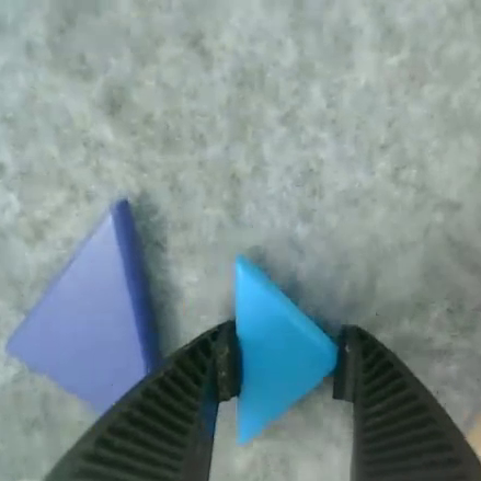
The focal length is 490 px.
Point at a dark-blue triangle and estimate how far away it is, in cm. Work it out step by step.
Pixel: (87, 336)
Opposite edges: (62, 272), (157, 345)
Apparent size = √((157 - 62)² + (345 - 272)²) = 120 px
Actual size ≈ 3.0 cm
Distance = focal length × actual size / apparent size = 490 × 3.0 / 120 = 12.2 cm
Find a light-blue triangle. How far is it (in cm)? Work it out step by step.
Pixel: (289, 355)
Opposite edges: (241, 350), (335, 348)
Apparent size = √((335 - 241)² + (350 - 348)²) = 94 px
Actual size ≈ 2.2 cm
Distance = focal length × actual size / apparent size = 490 × 2.2 / 94 = 11.5 cm
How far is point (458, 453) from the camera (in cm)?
8.6
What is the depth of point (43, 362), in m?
0.130
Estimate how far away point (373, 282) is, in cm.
12.8
